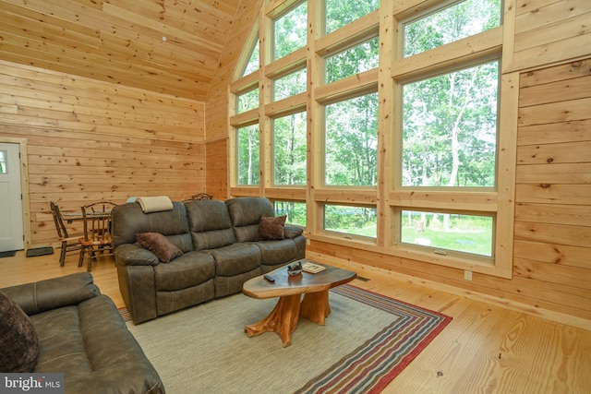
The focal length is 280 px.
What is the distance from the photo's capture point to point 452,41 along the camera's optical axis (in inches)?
117

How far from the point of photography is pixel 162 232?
3.05 metres

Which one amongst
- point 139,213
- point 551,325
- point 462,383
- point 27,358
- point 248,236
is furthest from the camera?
point 248,236

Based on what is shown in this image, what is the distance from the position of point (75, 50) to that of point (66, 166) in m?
2.08

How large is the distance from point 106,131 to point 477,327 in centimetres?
674

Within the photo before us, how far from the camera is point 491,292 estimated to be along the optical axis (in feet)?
8.98

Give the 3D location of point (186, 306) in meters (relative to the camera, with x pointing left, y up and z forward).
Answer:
(1.04, -1.05, 2.64)

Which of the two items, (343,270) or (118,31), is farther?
(118,31)

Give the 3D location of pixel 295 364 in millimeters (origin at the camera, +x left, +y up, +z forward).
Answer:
(3, -1128, 1858)

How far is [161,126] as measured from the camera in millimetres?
6312

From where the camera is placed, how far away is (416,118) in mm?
3385

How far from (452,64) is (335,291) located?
2.81 m

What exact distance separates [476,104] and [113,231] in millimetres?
3999

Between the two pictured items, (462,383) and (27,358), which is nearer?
(27,358)

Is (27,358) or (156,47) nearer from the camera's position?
(27,358)

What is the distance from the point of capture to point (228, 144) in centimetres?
626

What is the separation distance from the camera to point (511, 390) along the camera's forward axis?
5.32 ft

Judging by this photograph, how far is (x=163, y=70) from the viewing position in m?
5.74

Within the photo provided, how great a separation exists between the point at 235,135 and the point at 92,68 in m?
2.86

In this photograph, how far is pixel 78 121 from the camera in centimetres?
526

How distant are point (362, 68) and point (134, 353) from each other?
4.01 metres

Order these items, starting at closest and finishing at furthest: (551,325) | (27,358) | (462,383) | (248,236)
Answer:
1. (27,358)
2. (462,383)
3. (551,325)
4. (248,236)

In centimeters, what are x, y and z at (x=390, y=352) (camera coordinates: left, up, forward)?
(-68, -112, 199)
